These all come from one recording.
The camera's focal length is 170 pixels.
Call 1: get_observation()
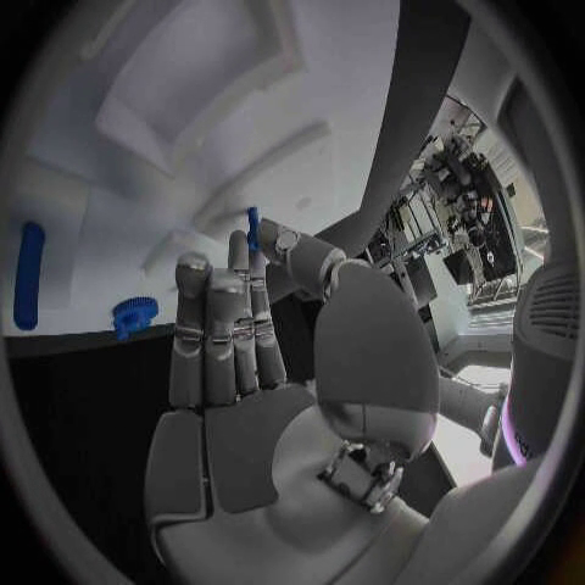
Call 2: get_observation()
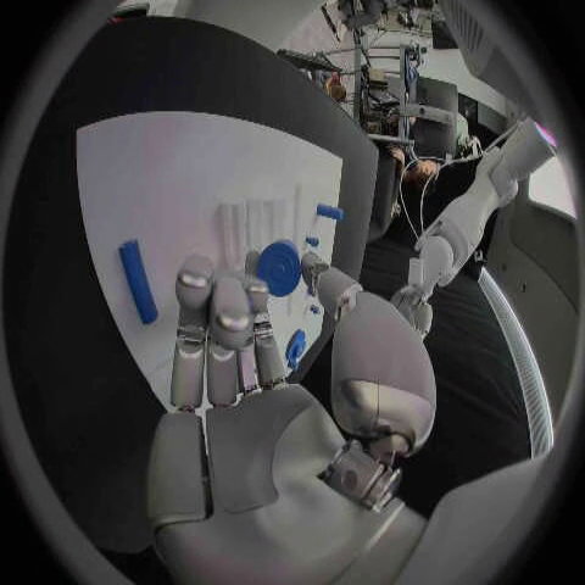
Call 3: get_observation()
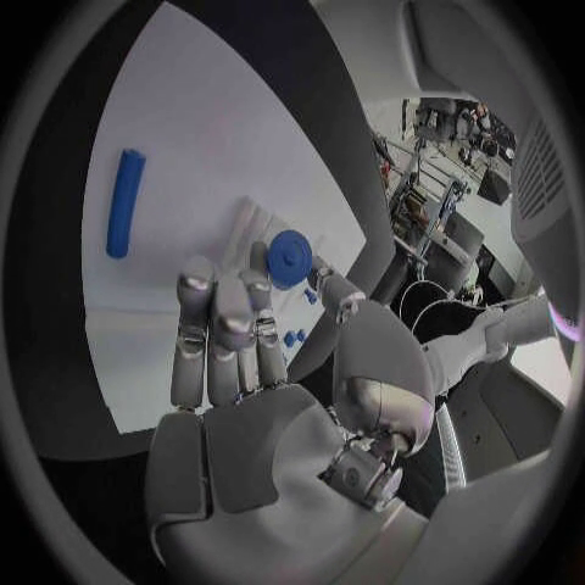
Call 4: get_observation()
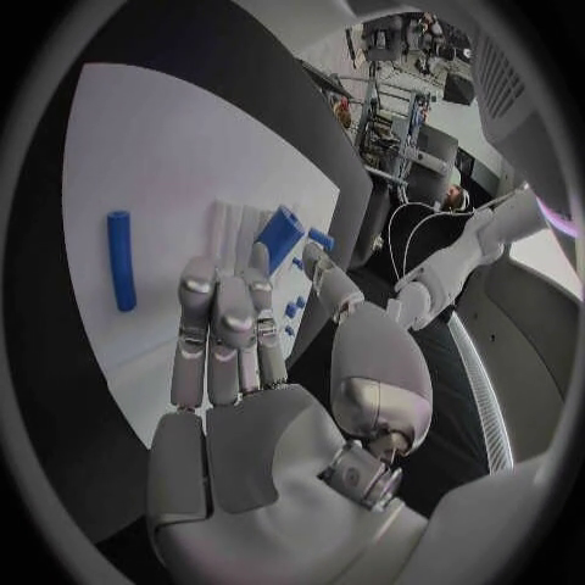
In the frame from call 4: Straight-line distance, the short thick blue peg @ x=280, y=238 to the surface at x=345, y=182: 26.4 centimeters.
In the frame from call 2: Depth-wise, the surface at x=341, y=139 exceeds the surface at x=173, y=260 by 15.1 centimeters.
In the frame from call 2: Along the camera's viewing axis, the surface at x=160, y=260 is 10.6 centimeters out.
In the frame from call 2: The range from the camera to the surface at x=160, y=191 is 9.0 centimeters.
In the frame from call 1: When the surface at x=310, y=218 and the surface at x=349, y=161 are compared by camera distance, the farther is the surface at x=310, y=218.
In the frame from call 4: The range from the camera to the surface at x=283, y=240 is 15.0 centimeters.
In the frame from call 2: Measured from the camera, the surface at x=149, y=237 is 9.4 centimeters away.
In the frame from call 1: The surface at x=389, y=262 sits 108.1 centimeters from the camera.
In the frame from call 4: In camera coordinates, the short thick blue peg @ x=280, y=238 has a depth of 14.9 centimeters.
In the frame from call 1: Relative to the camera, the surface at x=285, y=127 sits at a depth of 7.6 centimeters.
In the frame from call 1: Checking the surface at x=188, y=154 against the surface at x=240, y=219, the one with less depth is the surface at x=188, y=154.
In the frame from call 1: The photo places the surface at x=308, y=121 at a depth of 7.7 centimeters.
